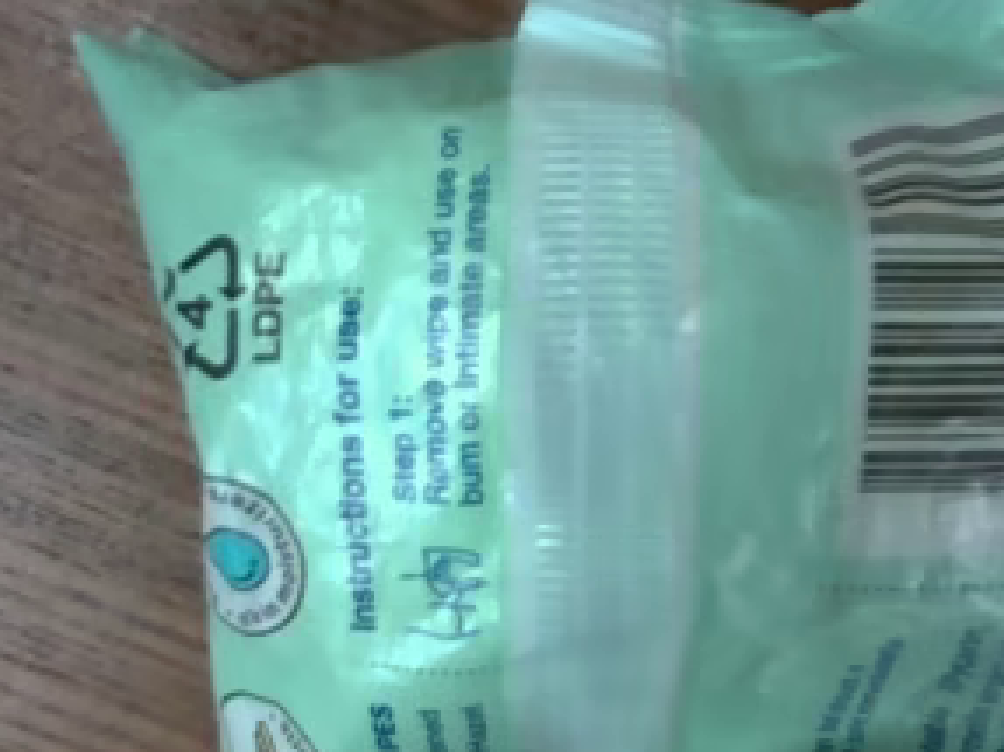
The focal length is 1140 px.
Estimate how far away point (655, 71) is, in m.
0.078
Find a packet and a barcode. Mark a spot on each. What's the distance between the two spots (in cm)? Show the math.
Packet: at (690, 295), depth ≈ 7.5 cm
Barcode: at (977, 183), depth ≈ 7.5 cm
Gap across the image ≈ 2.1 cm
Depth gap = 7.5 - 7.5 = 0.0 cm
Total distance = √(gap across the image² + depth gap²) = √(2.1² + 0.0²) = 2.1 cm
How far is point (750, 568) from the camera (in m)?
0.083
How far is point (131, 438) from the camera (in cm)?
10.9
